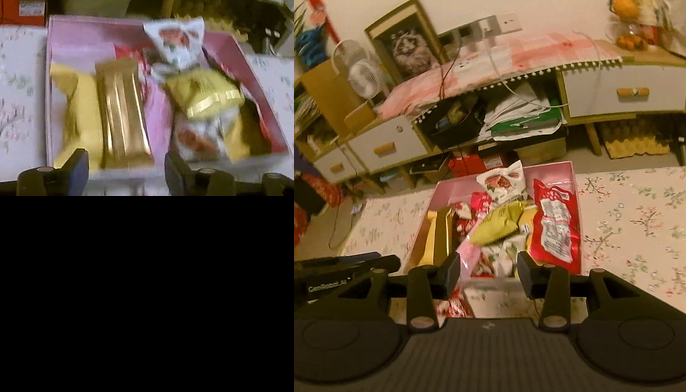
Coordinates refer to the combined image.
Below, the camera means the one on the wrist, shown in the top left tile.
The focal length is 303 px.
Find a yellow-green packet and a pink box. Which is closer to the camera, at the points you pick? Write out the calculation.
Yellow-green packet: pixel (206, 90), depth ≈ 27.3 cm
Pink box: pixel (70, 41), depth ≈ 36.3 cm
Depths: 27.3 < 36.3
Closer: yellow-green packet
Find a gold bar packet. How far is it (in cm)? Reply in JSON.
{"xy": [121, 112], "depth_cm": 25.5}
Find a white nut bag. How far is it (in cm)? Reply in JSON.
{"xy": [178, 44], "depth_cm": 31.9}
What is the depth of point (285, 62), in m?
0.479
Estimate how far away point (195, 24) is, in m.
0.336
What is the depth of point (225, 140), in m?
0.278
